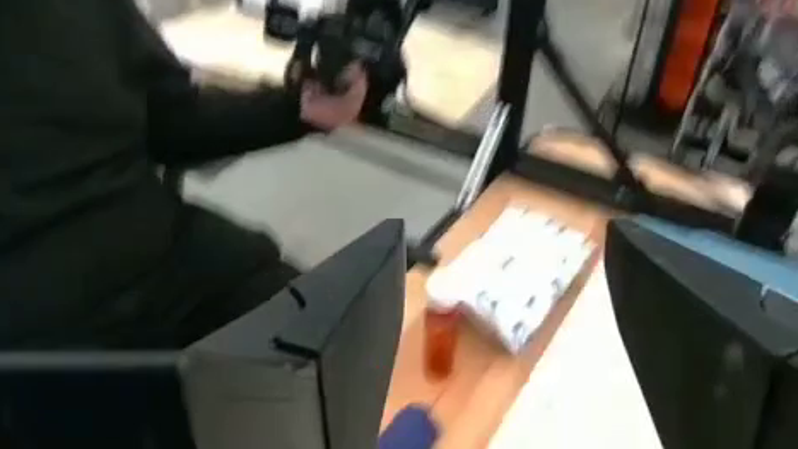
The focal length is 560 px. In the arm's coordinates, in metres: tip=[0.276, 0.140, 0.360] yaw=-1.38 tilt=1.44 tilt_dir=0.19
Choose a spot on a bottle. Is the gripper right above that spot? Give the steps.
Bottle: pixel (440, 337)
Going straight down, the gripper lands: below the image
Error right in the image ≈ -0.005 m
Error up in the image ≈ 0.277 m
Image right, in the arm's axes = (cos(yaw), sin(yaw)) = (cos(-1.38), sin(-1.38)) = (0.190, -0.982)
Image up, in the arm's axes = (-sin(yaw), cos(yaw)) = (0.982, 0.190)
Move = error right * image right + error up * image up = -0.005 * (0.190, -0.982) + 0.277 * (0.982, 0.190) = (0.271, 0.058) m
Target = tip + move = (0.276, 0.140) + (0.271, 0.058) = (0.547, 0.198) m
Distance to move = sqrt(0.271^2 + 0.058^2) = 0.277 m
Lined up (within 0.02 m)? 0.277 >= 0.02, so no
